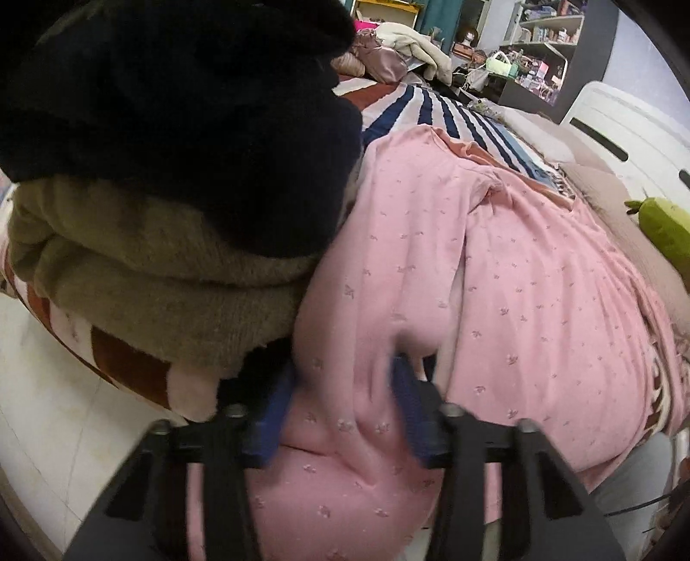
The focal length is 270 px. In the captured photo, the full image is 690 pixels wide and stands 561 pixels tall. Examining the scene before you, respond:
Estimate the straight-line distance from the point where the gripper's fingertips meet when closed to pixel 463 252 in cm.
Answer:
10.9

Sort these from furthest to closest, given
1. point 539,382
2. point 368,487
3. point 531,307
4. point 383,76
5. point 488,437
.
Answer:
point 383,76
point 531,307
point 539,382
point 368,487
point 488,437

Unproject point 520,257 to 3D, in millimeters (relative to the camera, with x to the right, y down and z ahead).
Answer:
(154, -29, 192)

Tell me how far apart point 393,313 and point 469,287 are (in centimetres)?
5.9

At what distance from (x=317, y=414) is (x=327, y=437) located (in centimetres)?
1.0

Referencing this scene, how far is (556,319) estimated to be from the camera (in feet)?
0.501

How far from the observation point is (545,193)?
35.8 cm

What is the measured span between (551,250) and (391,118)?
37.8 cm

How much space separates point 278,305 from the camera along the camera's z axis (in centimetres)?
10.8

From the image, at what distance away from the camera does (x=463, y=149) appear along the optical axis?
12.87 inches

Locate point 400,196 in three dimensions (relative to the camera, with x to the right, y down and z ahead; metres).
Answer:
(0.044, -0.073, 0.193)

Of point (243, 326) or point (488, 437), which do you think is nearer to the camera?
point (488, 437)

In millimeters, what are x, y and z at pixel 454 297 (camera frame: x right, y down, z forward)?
(65, 3, 145)

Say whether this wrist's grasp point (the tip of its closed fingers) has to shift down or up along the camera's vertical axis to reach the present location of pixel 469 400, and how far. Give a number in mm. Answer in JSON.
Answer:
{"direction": "down", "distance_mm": 20}

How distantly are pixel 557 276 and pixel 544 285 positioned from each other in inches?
1.29

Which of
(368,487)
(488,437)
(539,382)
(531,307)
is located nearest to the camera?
(488,437)

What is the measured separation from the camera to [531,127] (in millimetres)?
739

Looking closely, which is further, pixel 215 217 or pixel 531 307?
pixel 531 307

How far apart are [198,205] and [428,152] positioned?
0.984 feet

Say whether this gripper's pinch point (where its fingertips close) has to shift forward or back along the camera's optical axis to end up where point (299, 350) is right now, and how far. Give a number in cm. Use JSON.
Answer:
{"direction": "back", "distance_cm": 2.7}

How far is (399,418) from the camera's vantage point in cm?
9.3

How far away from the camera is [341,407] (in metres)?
0.093

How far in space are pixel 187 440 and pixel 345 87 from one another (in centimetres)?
80.0

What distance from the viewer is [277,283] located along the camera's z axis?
0.351ft

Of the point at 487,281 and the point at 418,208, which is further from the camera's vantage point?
the point at 418,208

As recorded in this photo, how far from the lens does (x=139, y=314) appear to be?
0.290ft

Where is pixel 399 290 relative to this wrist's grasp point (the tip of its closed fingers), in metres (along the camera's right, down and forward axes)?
(0.029, -0.035, 0.001)
